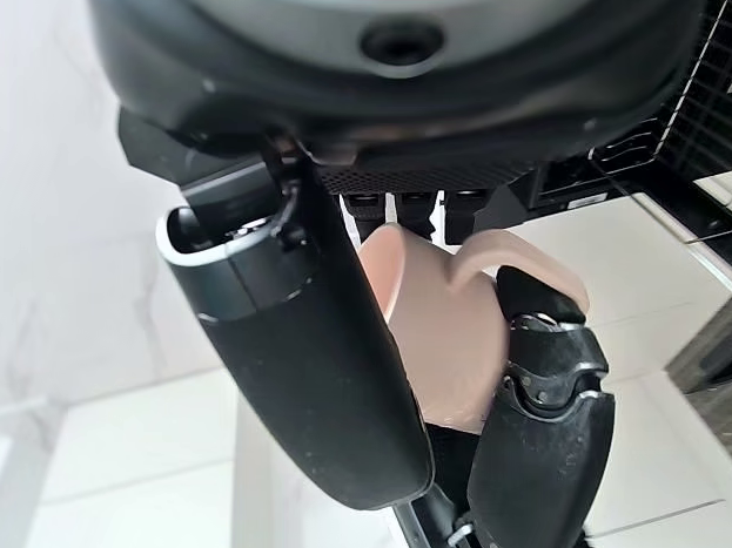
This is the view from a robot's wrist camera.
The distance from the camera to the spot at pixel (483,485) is 13 centimeters.
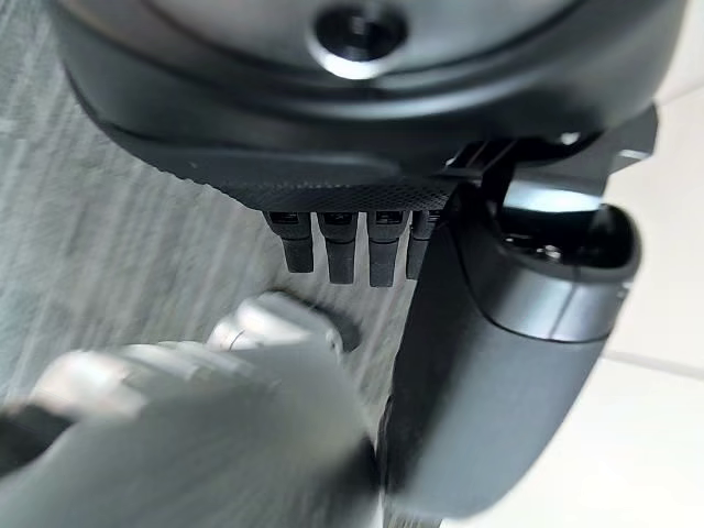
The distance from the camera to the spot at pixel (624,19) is 4 centimeters.
